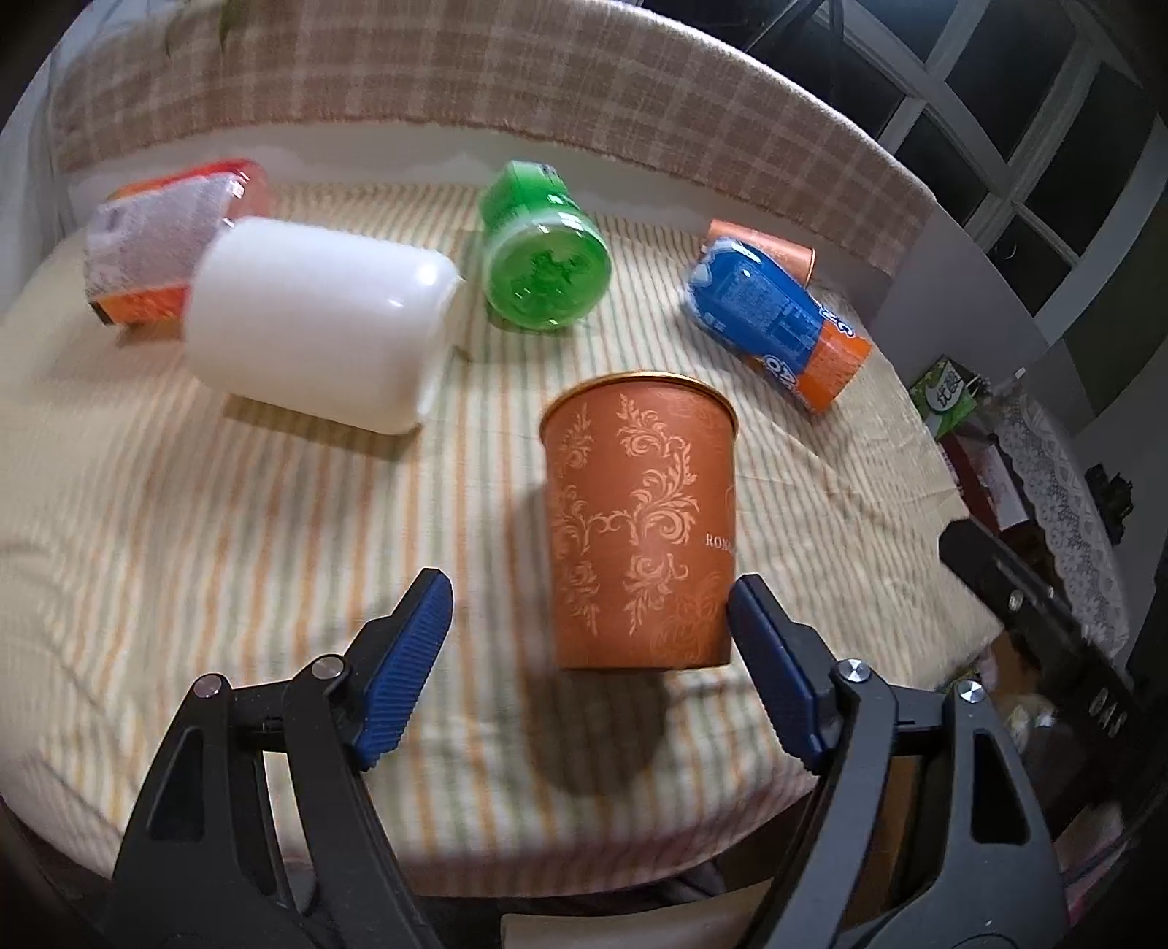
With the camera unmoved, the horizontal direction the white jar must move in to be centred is right.
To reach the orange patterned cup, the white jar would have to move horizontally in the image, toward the right.
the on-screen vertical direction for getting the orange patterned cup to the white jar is up
